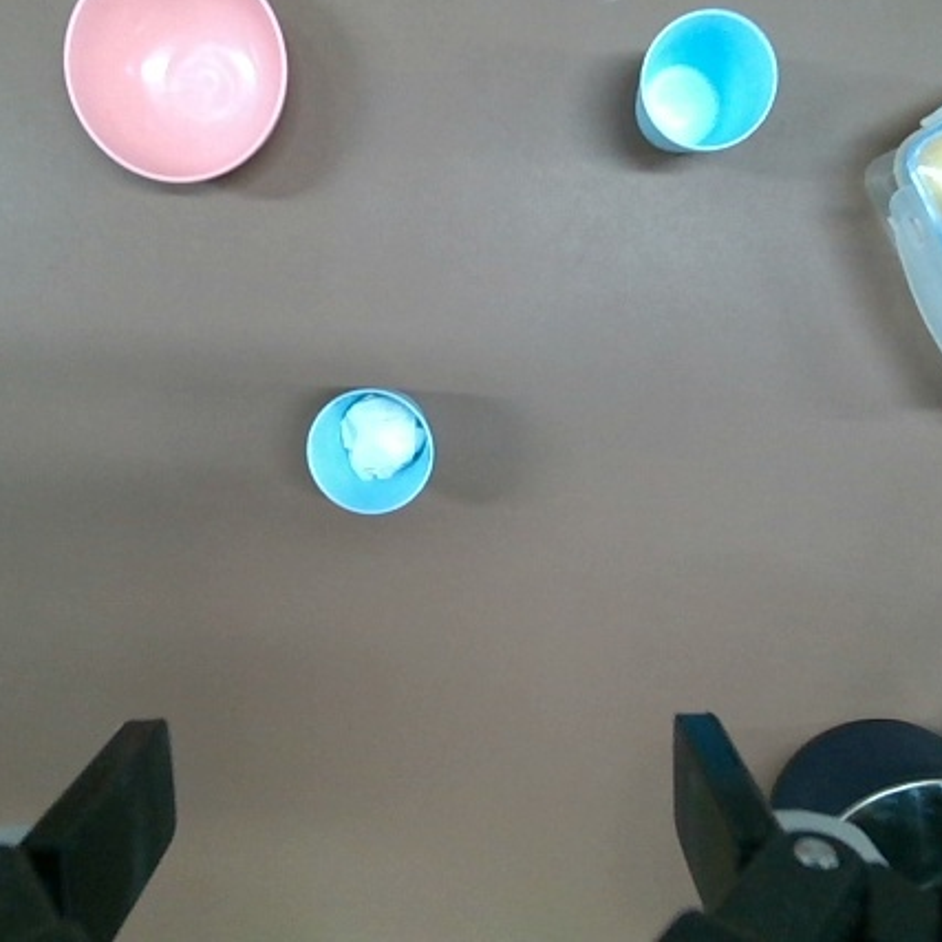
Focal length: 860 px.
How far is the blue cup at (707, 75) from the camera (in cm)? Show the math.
Real size ~ 8.2 cm
Endpoints: (707, 9), (707, 151)
Size in pixels = 151 - 9 = 142 px
Depth = focal length * real size / size in pixels = 860 * 8.2 / 142 = 49.7 cm
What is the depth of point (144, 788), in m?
0.138
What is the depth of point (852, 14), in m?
0.544
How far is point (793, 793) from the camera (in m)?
0.602
